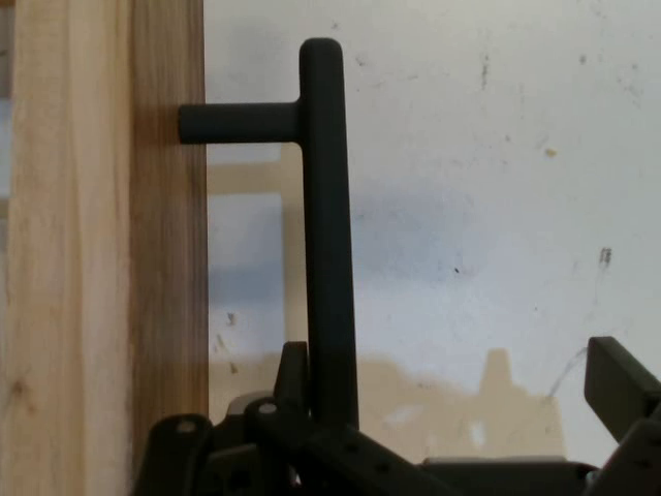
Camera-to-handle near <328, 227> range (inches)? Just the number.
7.1
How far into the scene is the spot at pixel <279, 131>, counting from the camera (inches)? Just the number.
7.6
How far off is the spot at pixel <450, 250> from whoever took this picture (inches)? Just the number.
10.6
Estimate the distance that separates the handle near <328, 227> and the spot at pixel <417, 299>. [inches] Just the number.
3.9
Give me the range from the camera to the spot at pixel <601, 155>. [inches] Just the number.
10.9
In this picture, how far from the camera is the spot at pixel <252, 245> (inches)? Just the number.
10.7
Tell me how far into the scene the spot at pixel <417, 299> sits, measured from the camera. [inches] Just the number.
10.5
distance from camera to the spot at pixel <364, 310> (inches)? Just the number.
10.5
